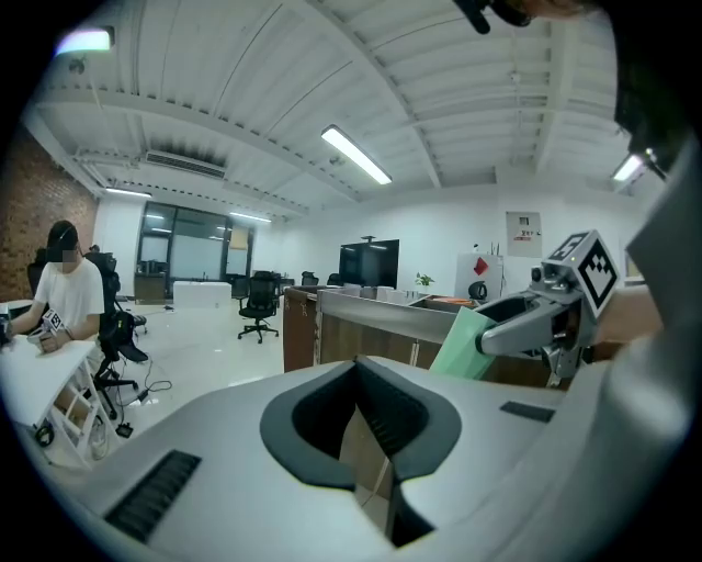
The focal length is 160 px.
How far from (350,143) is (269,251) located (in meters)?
4.366

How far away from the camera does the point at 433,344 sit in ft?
1.220

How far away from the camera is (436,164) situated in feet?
6.648

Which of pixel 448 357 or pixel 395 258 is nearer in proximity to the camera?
pixel 448 357

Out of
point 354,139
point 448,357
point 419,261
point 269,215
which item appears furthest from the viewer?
point 269,215

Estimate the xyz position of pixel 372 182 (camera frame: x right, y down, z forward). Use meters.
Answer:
(0.354, -1.777, 2.871)

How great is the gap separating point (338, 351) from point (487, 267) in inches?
72.62

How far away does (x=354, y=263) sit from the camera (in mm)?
2799

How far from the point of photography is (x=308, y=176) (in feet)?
8.299

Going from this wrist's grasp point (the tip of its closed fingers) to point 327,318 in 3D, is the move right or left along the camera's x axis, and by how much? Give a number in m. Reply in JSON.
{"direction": "left", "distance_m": 0.102}

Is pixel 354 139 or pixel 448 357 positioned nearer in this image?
pixel 448 357

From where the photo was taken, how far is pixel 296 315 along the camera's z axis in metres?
0.712

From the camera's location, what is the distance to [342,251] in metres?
3.018

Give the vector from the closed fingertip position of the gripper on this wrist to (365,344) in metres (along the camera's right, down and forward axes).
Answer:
(0.029, 0.154, 0.376)

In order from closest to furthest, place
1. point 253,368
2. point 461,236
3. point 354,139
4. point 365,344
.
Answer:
point 365,344 → point 253,368 → point 354,139 → point 461,236

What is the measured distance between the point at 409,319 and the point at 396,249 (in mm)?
1937

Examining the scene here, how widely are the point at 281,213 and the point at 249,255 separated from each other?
1596mm

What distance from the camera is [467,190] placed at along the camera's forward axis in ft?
6.808

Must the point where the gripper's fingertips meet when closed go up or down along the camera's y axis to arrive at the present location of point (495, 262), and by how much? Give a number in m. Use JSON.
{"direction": "up", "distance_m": 0.204}

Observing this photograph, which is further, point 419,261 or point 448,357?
point 419,261

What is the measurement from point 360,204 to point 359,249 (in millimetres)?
1259

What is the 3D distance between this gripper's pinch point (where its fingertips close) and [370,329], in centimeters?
38.6

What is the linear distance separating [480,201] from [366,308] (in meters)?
2.643

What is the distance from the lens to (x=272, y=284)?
9.032ft

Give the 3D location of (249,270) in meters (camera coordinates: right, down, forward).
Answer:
(-3.159, -0.185, 4.539)

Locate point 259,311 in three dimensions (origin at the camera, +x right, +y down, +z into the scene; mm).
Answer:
(-1552, 570, 2481)

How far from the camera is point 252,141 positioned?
160.2cm
